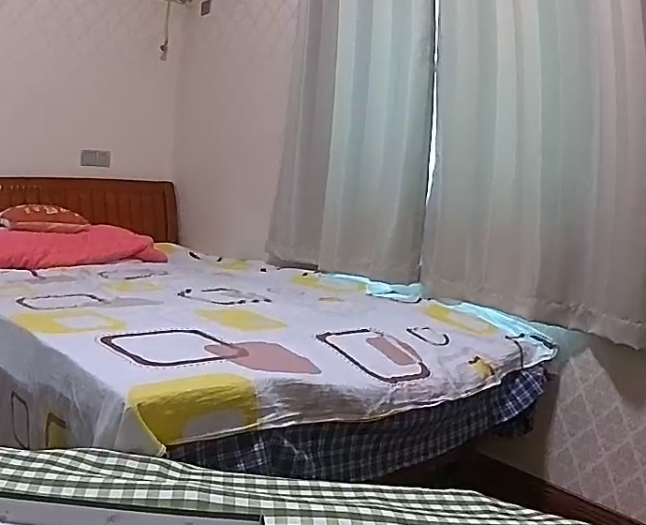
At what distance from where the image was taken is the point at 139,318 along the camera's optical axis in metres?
1.217

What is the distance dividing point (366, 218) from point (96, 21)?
1859 millimetres

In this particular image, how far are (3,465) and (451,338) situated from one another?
48.23 inches

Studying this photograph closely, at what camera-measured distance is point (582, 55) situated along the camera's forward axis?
162.3 cm

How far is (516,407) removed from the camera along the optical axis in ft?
5.118

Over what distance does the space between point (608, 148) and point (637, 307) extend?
46.6cm

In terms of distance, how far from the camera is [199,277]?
2.054 meters

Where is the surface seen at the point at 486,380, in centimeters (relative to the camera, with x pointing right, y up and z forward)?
(43.7, -28.7, 145.5)

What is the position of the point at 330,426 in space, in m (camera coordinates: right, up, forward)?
(0.016, -0.291, 1.009)

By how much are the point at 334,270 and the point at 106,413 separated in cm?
158.5

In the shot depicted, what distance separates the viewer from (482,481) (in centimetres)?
187.9

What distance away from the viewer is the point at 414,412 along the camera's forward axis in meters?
1.210

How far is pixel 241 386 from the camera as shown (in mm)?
860

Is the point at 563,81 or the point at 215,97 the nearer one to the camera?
the point at 563,81

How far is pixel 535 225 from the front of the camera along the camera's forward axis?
1.737m

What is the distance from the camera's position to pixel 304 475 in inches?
37.86

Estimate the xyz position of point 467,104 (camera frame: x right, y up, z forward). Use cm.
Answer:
(51.2, 56.1, 191.2)

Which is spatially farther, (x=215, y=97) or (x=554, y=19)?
(x=215, y=97)

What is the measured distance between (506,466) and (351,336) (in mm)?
914

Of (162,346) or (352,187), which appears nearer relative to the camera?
(162,346)

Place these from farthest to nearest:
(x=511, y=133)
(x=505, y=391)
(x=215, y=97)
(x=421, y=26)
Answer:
(x=215, y=97)
(x=421, y=26)
(x=511, y=133)
(x=505, y=391)

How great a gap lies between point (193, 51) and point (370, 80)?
135.1cm

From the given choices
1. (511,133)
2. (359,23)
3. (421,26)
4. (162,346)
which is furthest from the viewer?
(359,23)
